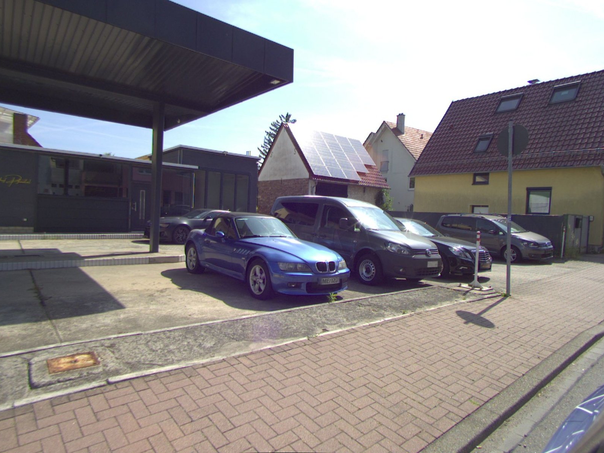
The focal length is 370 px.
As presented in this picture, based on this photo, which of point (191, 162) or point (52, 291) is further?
point (191, 162)

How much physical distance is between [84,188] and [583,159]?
22.4 m

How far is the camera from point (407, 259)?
686cm

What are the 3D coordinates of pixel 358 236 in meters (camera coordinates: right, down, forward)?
(1.04, 0.18, 7.12)

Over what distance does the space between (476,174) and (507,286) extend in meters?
14.2

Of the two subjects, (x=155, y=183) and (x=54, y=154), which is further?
(x=155, y=183)

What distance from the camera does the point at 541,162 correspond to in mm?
18332

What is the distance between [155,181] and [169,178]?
56.3 inches

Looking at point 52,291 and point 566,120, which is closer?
point 52,291

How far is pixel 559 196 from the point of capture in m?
17.6

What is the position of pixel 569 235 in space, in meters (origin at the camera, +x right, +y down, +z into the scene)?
(10.21, 0.34, 14.79)

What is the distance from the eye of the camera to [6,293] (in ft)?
16.8

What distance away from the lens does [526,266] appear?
12035 millimetres

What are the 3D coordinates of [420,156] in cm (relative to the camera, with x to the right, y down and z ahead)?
(730, -414, 2340)

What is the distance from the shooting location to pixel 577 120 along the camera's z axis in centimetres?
1878

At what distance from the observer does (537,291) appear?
7.96m

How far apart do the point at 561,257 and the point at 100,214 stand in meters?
17.5

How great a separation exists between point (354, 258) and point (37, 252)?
8.05 meters

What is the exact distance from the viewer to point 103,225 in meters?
14.4

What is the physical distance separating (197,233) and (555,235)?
48.1 ft

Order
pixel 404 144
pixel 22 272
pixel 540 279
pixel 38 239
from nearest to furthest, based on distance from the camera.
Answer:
1. pixel 22 272
2. pixel 540 279
3. pixel 38 239
4. pixel 404 144

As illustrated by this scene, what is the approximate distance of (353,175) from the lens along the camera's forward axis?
2826 cm

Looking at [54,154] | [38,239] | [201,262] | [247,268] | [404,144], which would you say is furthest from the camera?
[404,144]
